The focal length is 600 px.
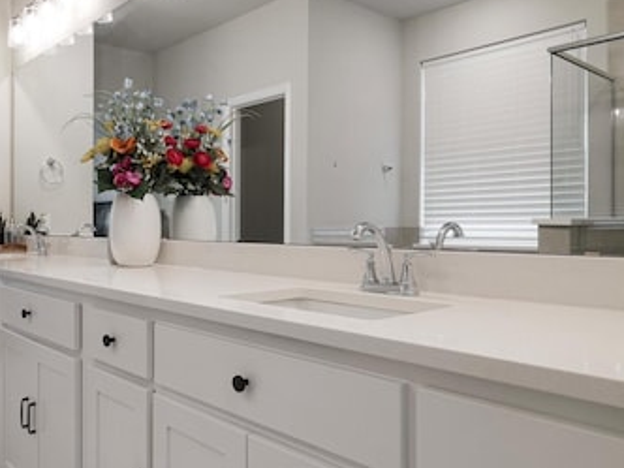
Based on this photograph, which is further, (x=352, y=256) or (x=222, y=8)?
(x=222, y=8)

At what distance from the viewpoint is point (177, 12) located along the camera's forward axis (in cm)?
216

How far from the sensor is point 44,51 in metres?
2.95

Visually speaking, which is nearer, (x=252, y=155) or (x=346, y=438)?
(x=346, y=438)

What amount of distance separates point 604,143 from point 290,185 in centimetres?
84

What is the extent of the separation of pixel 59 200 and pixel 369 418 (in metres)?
2.47

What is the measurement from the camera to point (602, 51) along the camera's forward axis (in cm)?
125

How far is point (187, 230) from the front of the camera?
86.5 inches

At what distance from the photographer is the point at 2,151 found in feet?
10.9

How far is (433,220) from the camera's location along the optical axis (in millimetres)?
1475

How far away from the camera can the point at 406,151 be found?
151 centimetres

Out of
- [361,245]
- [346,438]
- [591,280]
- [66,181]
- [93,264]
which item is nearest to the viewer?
[346,438]

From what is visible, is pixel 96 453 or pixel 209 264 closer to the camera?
pixel 96 453

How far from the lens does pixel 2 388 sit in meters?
1.90

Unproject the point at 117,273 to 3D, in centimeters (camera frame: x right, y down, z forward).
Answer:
(-62, 13, 184)

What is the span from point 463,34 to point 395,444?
0.98 m

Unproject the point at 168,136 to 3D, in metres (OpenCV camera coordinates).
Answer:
(-0.51, -0.35, 2.08)

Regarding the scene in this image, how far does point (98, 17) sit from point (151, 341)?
180 centimetres

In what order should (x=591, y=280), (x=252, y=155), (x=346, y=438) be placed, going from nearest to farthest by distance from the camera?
(x=346, y=438), (x=591, y=280), (x=252, y=155)

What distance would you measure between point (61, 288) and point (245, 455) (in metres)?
0.80

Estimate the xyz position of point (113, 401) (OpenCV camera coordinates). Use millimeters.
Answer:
(-473, 400, 1369)

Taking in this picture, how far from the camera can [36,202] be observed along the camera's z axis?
122 inches

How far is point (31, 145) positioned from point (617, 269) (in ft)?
9.61
